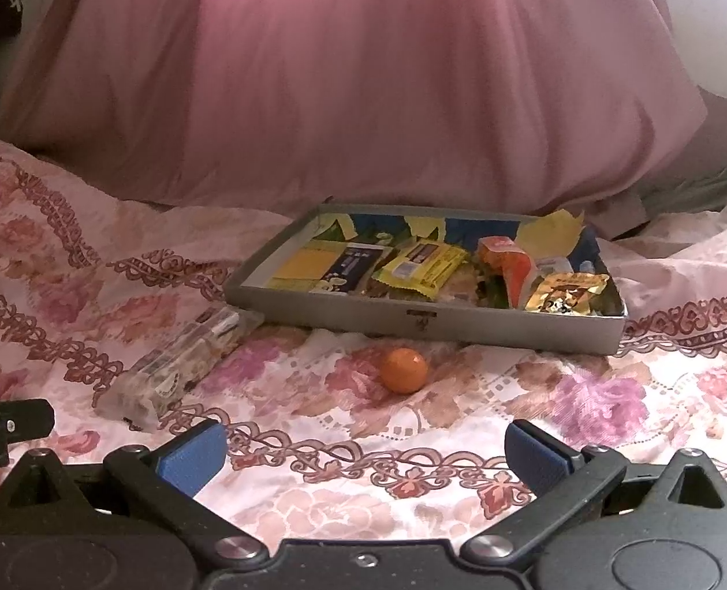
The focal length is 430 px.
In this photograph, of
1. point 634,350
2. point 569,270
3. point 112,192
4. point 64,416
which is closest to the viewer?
point 64,416

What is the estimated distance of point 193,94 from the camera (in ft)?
2.35

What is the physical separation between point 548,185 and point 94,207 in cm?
68.9

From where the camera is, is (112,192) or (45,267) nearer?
(45,267)

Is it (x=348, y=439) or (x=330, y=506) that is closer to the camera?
(x=330, y=506)

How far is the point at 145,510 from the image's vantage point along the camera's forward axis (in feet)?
0.21

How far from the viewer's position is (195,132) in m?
0.76

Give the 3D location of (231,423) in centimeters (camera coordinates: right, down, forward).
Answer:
(-9.1, 8.7, 27.8)

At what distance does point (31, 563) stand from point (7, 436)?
0.13 meters

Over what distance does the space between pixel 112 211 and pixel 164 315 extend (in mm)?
320

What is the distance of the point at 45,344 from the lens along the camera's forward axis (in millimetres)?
384

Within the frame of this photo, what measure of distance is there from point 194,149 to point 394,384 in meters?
0.69

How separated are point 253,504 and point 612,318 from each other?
282 mm

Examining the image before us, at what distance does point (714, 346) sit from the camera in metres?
0.29

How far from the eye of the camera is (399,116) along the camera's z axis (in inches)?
26.10

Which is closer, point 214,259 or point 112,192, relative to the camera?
point 214,259

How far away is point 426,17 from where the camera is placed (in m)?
0.58

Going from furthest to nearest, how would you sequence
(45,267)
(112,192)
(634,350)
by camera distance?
(112,192)
(45,267)
(634,350)

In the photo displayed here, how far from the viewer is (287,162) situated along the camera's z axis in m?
0.75

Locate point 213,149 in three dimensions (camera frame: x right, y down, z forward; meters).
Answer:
(-0.290, -0.287, 0.772)

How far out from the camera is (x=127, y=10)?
2.129 ft

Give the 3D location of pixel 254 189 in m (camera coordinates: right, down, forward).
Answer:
(-0.199, -0.195, 0.761)

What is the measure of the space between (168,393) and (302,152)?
559 mm
